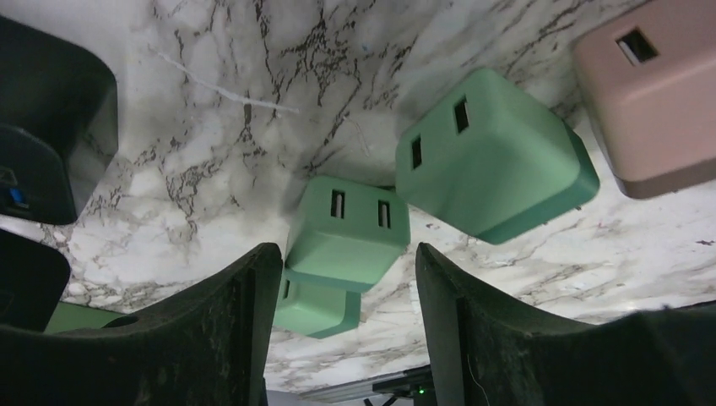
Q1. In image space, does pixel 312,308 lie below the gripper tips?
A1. yes

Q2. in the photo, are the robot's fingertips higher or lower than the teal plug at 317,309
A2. higher

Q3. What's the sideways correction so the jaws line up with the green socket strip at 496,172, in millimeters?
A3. right 41

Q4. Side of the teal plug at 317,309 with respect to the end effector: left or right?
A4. left

